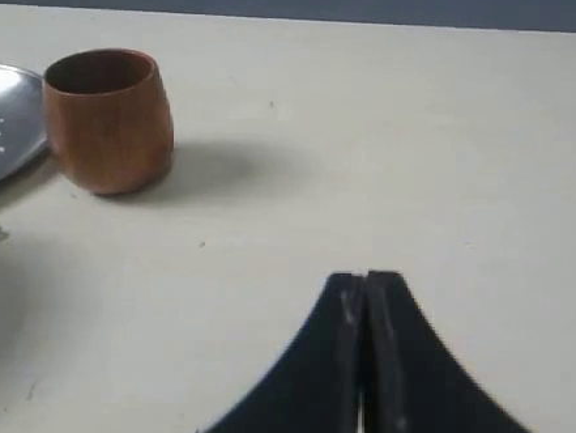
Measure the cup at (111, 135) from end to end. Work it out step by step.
True size ≈ 9.7 cm
Edge pixels: (94, 49), (123, 194)
Size in the image = √((123 − 94)² + (194 − 49)²) = 148 px
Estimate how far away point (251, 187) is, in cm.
43.7
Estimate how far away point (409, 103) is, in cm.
54.1
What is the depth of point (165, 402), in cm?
30.0
